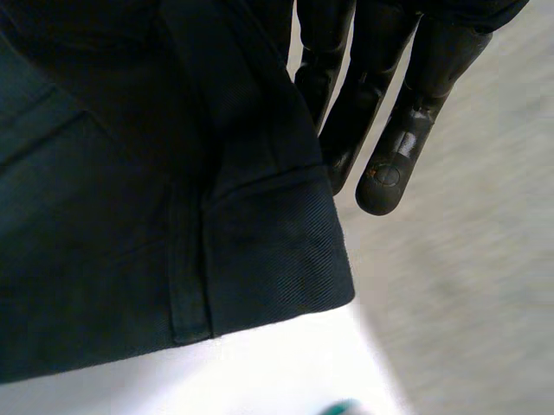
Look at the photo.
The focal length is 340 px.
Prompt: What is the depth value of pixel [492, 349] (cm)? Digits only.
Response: 51.3

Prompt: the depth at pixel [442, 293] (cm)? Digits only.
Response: 54.5

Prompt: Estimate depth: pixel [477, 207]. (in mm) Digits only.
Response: 520

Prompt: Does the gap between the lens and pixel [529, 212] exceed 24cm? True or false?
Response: True

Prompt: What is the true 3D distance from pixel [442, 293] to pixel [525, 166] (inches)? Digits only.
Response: 8.9

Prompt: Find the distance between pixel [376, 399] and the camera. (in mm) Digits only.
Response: 578

